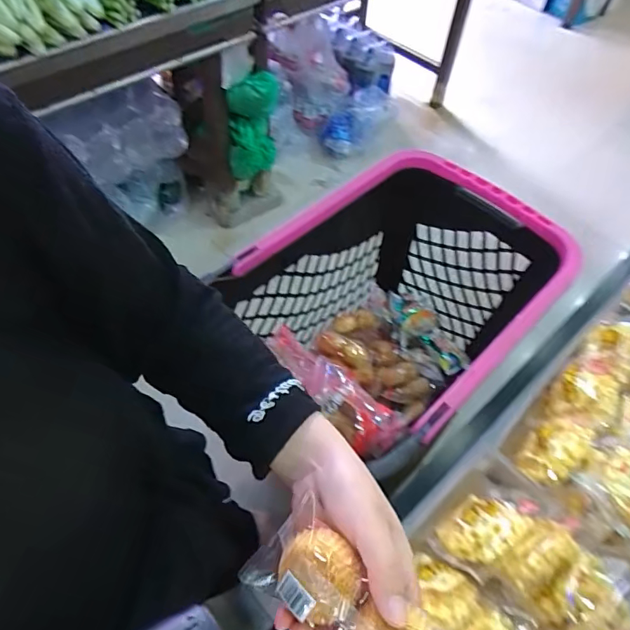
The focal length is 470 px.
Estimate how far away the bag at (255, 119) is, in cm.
158.9
